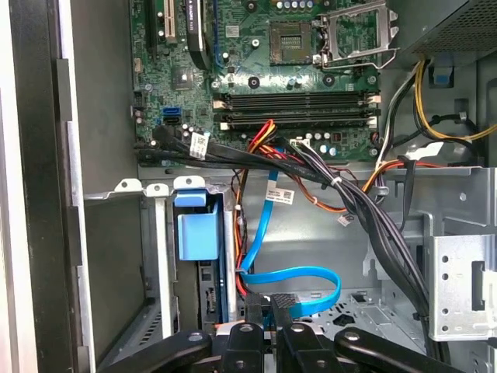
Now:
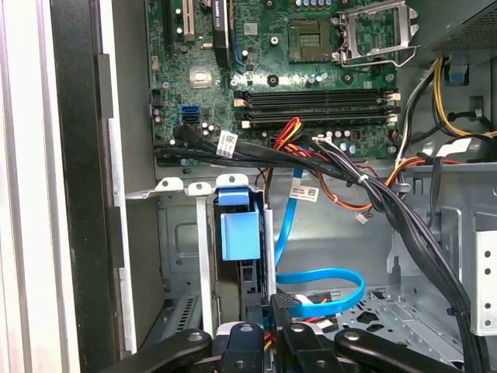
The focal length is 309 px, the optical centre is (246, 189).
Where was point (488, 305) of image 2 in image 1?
[445, 311]
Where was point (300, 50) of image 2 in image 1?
[281, 53]
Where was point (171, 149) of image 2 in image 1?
[148, 150]
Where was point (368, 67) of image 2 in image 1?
[350, 69]
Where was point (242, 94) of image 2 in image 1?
[222, 96]
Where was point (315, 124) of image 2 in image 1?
[295, 126]
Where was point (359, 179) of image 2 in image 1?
[332, 181]
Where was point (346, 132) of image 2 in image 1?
[326, 134]
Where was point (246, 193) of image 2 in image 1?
[203, 194]
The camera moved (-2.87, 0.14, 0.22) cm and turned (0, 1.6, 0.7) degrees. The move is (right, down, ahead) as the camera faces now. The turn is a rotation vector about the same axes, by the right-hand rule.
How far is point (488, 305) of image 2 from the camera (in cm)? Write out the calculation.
Same point in image 1: (445, 311)
Lens distortion: small
With the camera's turn undone = (445, 311) rotated by (0, -1.6, -0.7) degrees = (434, 307)
Shift in x = 434 - 488 = -54 px
Pixels from centre = 434 - 246 = 188 px
Depth = (focal length * move right - pixels from centre * move ahead) / shift = (309 * (-2.87) - 188 * 0.22) / (-54) = (-886.83 - 41.36) / (-54) = -928.19 / (-54) = 17.2 cm
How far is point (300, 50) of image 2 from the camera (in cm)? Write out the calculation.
Same point in image 1: (281, 53)
Lens distortion: small
With the camera's turn undone = (281, 53) rotated by (0, -1.6, -0.7) degrees = (271, 53)
Shift in x = 271 - 300 = -29 px
Pixels from centre = 271 - 246 = 25 px
Depth = (focal length * move right - pixels from centre * move ahead) / shift = (309 * (-2.87) - 25 * 0.22) / (-29) = (-886.83 - 5.5) / (-29) = -892.33 / (-29) = 30.8 cm
